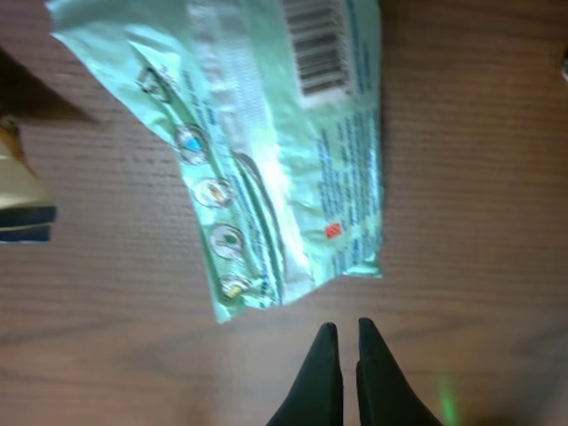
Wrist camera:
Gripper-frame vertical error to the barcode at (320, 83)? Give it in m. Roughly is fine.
It's 0.06 m up.
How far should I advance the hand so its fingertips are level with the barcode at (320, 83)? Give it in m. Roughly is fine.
Something like 0.03 m.
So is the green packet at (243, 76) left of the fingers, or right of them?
Left.
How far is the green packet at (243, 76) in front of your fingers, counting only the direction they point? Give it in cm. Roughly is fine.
3 cm in the pointing direction.
